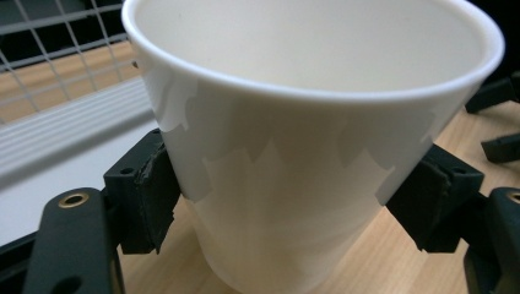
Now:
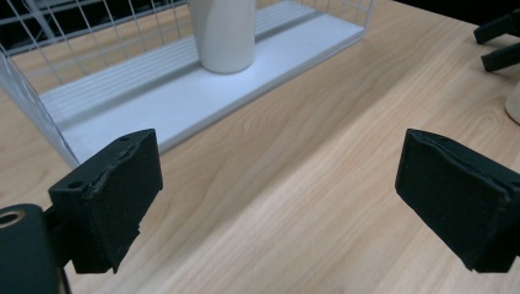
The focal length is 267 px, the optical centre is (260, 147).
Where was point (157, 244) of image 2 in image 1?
out of view
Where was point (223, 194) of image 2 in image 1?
out of view
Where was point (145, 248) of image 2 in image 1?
out of view
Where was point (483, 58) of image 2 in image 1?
[485, 144]
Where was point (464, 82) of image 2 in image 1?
hidden
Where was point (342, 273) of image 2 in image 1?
out of view
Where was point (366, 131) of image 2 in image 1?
out of view
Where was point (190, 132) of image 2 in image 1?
out of view
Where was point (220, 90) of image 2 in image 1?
hidden
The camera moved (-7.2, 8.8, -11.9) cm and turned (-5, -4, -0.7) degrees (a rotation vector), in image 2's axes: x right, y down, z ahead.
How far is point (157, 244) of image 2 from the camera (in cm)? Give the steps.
In image 1: out of view, so can't triangulate
Depth ≈ 19.0 cm
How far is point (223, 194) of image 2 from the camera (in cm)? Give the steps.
In image 1: out of view, so can't triangulate
Depth ≈ 21.7 cm
